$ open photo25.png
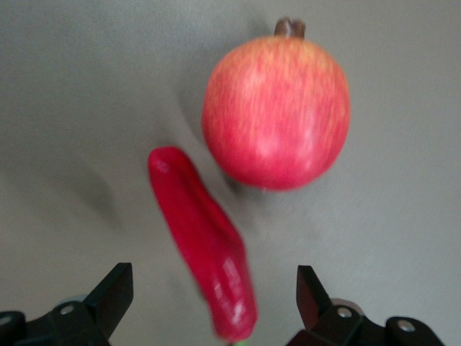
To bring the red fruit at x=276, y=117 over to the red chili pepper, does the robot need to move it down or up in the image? Down.
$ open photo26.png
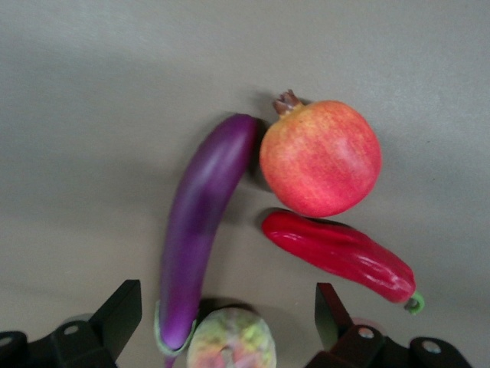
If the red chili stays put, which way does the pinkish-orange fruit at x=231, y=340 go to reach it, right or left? Right.
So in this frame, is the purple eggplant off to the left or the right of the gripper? Left.
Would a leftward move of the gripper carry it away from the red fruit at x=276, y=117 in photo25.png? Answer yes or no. Yes.
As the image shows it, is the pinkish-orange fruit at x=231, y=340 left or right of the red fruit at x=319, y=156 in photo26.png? Left.
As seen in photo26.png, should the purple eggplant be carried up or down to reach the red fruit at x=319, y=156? Up.
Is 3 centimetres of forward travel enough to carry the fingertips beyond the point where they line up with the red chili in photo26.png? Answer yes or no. No.
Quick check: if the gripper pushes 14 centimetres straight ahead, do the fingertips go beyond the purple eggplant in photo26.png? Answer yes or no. Yes.
